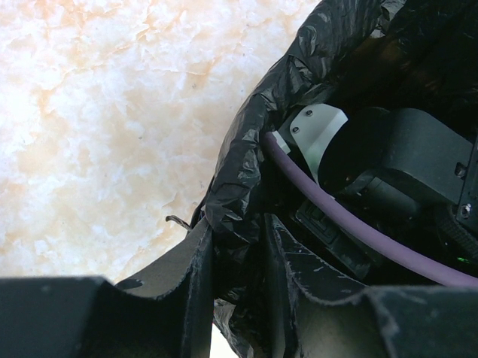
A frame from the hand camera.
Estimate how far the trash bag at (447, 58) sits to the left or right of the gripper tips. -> Right: 15.2 cm.
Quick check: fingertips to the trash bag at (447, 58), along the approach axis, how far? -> 14.2 cm.
